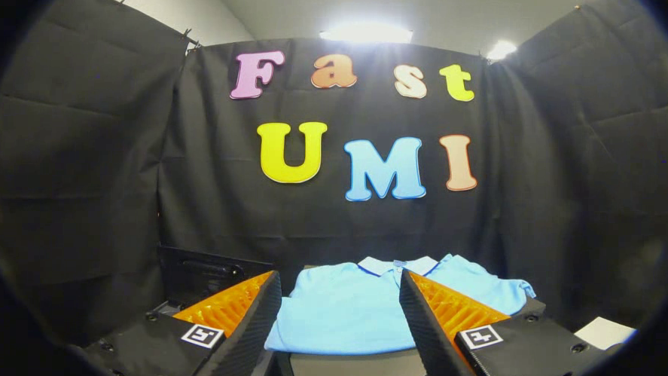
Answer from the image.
Operator: how far the light blue polo shirt at (341, 308) from the dark raised panel at (202, 273)
(in centimetres)
Robot: 40 centimeters.
Operator: Next, the distance between pixel (463, 214) and pixel (341, 104). (in centimetres)
Robot: 82 centimeters.
Operator: how much further back is pixel (341, 104) compared to the light blue polo shirt at (341, 308)
(in centimetres)
Robot: 79 centimeters.
Operator: depth of the dark raised panel at (202, 273)
(in centimetres)
Robot: 52 centimeters.
Operator: Give me the range from the camera to pixel (150, 267). (in centimetres)
Robot: 80 centimeters.
